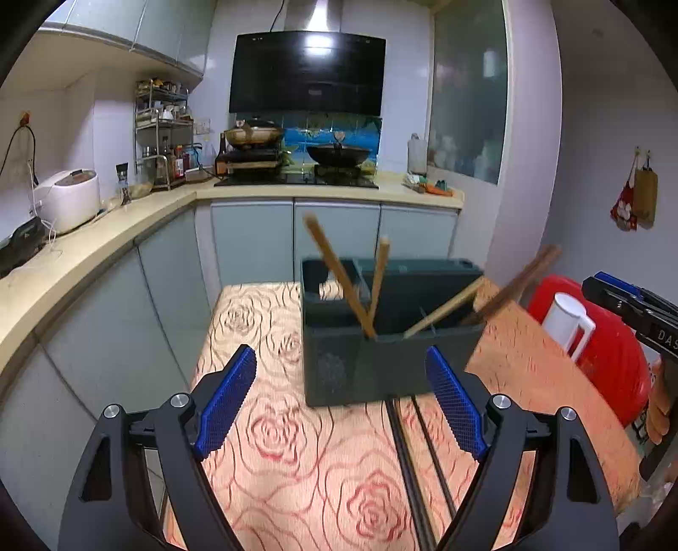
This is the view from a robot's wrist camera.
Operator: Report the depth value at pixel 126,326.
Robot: Close to 529 mm.
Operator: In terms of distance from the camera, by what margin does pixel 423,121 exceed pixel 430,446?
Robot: Pixel 423,121 is 1108 mm farther back.
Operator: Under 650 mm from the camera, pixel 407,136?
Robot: No
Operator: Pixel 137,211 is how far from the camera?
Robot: Depth: 670 mm.
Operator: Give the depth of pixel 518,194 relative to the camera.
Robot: That's 789 mm.
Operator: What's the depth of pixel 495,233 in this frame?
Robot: Somewhere near 866 mm.
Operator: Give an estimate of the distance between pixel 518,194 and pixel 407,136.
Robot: That's roughly 873 mm.
